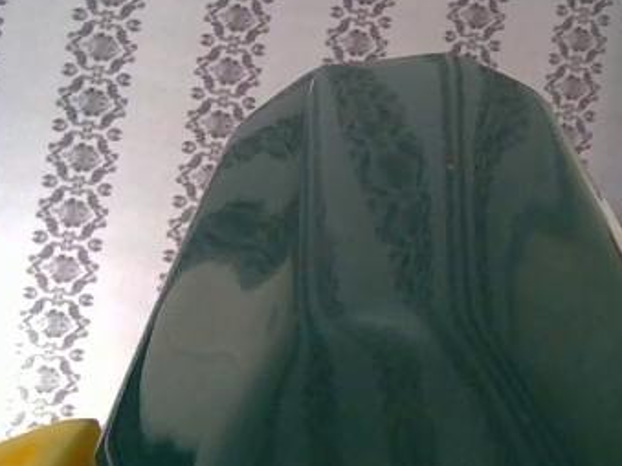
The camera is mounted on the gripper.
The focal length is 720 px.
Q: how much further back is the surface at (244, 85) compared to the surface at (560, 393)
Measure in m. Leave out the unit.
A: 0.713
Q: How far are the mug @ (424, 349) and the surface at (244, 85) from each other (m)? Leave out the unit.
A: 0.738
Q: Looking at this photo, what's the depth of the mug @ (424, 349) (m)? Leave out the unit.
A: 0.090
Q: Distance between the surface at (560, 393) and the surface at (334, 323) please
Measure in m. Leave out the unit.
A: 0.029
